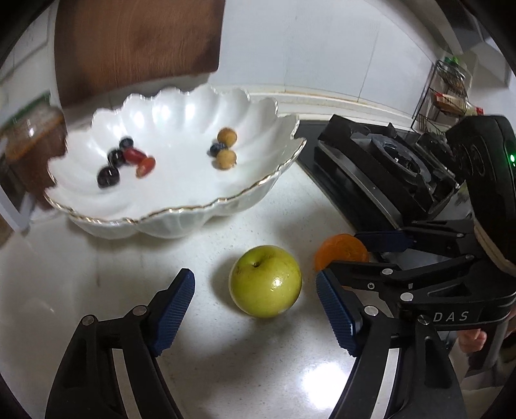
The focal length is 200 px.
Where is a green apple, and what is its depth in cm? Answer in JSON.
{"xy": [266, 277], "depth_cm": 10.9}
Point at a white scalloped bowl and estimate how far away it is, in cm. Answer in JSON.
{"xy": [174, 125], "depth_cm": 26.8}
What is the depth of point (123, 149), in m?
0.20
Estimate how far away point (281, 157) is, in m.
0.18
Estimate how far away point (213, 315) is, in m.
0.13
